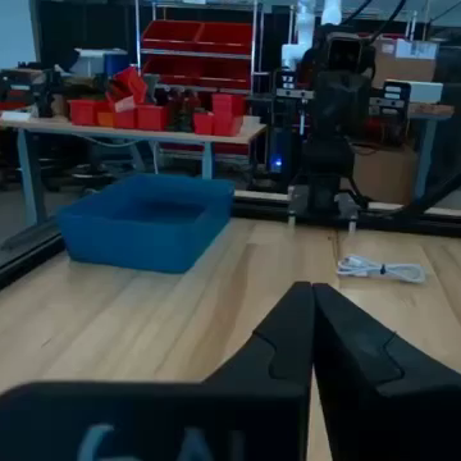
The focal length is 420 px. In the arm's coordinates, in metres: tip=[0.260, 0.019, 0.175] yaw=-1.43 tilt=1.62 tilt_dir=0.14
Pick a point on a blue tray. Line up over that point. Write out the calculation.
Blue tray: at (144, 226)
Where the gripper would land: below the image
Gap right in the image ≈ -0.170 m
Gap up in the image ≈ 0.391 m
Image right, in the arm's axes = (cos(yaw), sin(yaw)) = (cos(-1.43), sin(-1.43)) = (0.140, -0.990)
Image up, in the arm's axes = (-sin(yaw), cos(yaw)) = (0.990, 0.140)
Move = gap right · image right + gap up · image up = -0.170 · (0.140, -0.990) + 0.391 · (0.990, 0.140) = (0.363, 0.223) m
Target = tip + move = (0.260, 0.019) + (0.363, 0.223) = (0.623, 0.242) m
Distance to move = √(0.363² + 0.223²) = 0.426 m
Lined up already (within 0.02 m)? 0.426 ≥ 0.02, so no
